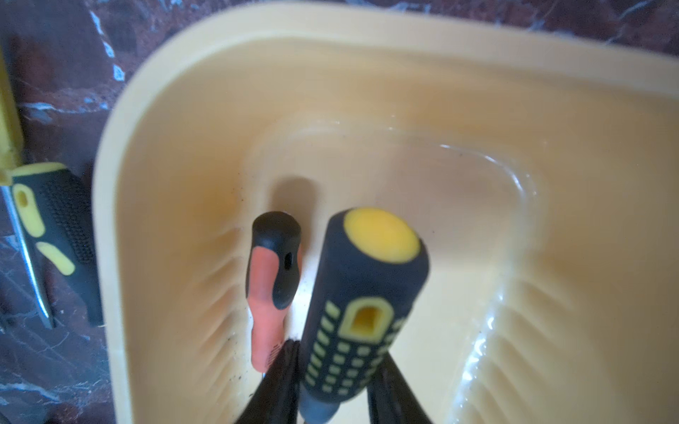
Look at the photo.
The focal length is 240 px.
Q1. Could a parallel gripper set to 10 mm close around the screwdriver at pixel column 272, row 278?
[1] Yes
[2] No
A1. 2

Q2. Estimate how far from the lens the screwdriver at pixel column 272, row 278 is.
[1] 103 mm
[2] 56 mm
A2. 1

